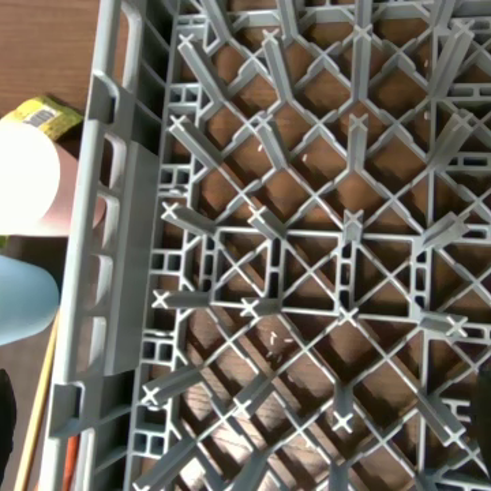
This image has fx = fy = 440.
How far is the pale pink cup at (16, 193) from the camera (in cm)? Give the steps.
Real span ≈ 7.4 cm
Endpoints: (12, 233), (24, 124)
Span in pixels = √((24 - 12)² + (233 - 124)²) = 110 px
Distance = focal length · real span / span in pixels = 440 · 7.4 / 110 = 29.6 cm
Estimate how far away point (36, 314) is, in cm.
33.1
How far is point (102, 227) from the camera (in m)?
0.31
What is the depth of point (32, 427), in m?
0.09
